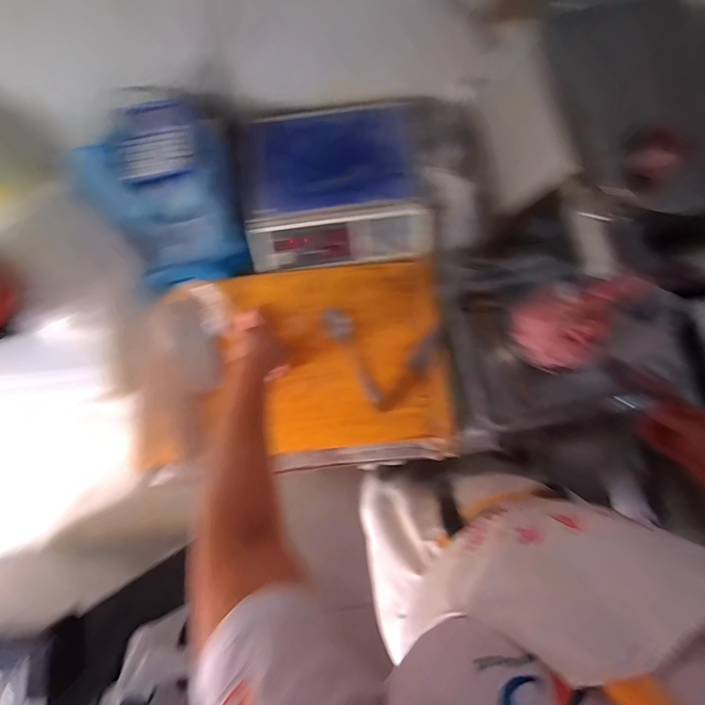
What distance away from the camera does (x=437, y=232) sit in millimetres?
809

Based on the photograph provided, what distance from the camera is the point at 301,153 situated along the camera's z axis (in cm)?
72.2

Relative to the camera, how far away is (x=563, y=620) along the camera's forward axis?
231 mm

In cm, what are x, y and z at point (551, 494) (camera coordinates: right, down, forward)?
(27.4, 19.6, 50.8)

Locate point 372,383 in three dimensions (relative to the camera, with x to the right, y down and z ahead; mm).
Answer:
(39, 60, 708)

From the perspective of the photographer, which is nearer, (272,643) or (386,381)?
(272,643)

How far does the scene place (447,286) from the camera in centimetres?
78.9

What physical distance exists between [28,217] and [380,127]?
0.69 m

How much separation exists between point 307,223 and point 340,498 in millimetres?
1034

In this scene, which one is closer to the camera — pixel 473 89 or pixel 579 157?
pixel 579 157

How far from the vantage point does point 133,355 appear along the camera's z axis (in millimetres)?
758

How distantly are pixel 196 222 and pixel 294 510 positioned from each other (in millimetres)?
1066

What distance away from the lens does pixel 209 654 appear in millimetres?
240

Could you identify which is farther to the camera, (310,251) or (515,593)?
(310,251)

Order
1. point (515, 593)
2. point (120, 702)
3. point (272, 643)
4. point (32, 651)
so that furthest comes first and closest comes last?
point (120, 702) → point (32, 651) → point (515, 593) → point (272, 643)

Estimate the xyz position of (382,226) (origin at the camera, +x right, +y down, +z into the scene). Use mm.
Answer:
(61, -260, 759)

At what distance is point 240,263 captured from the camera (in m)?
0.80

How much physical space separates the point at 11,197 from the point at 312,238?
0.57 m

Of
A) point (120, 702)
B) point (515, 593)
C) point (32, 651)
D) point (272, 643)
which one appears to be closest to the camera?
point (272, 643)

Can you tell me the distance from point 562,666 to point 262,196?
0.81m

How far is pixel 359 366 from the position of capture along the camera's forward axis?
710mm

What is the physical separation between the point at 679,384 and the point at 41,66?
133.1 centimetres

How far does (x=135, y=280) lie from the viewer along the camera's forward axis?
72.8 centimetres
